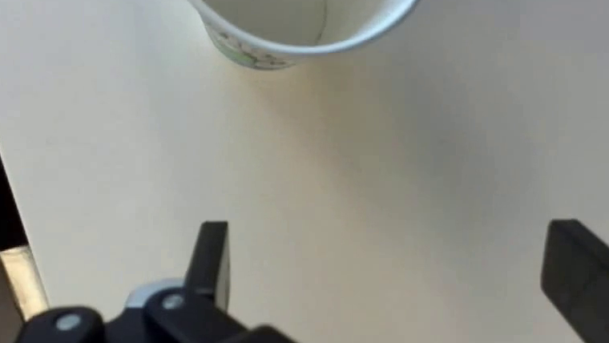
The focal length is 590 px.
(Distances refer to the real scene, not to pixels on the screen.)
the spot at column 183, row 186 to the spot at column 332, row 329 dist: 10.5 cm
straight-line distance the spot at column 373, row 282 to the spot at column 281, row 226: 5.6 cm
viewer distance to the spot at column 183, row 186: 28.6 cm
